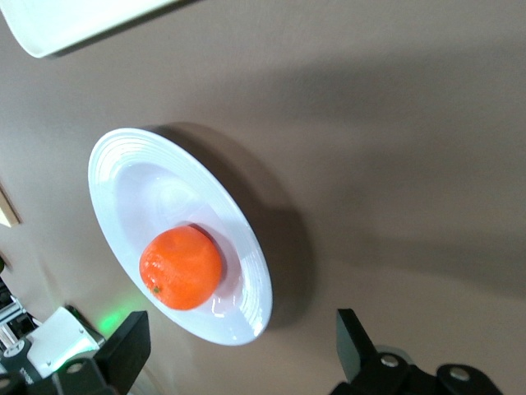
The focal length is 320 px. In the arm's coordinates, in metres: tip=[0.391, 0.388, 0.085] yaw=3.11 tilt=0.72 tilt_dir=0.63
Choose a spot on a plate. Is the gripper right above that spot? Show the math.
Plate: at (150, 188)
Going straight down, the gripper lands at: (318, 231)
Error right in the image ≈ -0.165 m
Error up in the image ≈ -0.009 m (measured parallel to the ground, though from here the point appears above the landing spot)
Image right, in the arm's axes = (cos(yaw), sin(yaw)) = (cos(3.11), sin(3.11)) = (-1.000, 0.032)
Image up, in the arm's axes = (-sin(yaw), cos(yaw)) = (-0.032, -1.000)
Move = error right × image right + error up × image up = -0.165 × (-1.000, 0.032) + (-0.009) × (-0.032, -1.000) = (0.165, 0.004) m
Target = tip + move = (0.391, 0.388) + (0.165, 0.004) = (0.556, 0.392) m
Distance to move = √(0.165² + 0.004²) = 0.165 m
Lined up (within 0.02 m)? 0.165 ≥ 0.02, so no
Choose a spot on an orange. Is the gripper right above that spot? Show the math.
Orange: at (179, 265)
Going straight down, the gripper lands at: (318, 231)
Error right in the image ≈ -0.098 m
Error up in the image ≈ -0.044 m
Image right, in the arm's axes = (cos(yaw), sin(yaw)) = (cos(3.11), sin(3.11)) = (-1.000, 0.032)
Image up, in the arm's axes = (-sin(yaw), cos(yaw)) = (-0.032, -1.000)
Move = error right × image right + error up × image up = -0.098 × (-1.000, 0.032) + (-0.044) × (-0.032, -1.000) = (0.099, 0.041) m
Target = tip + move = (0.391, 0.388) + (0.099, 0.041) = (0.490, 0.429) m
Distance to move = √(0.099² + 0.041²) = 0.107 m
Lined up (within 0.02 m)? 0.107 ≥ 0.02, so no
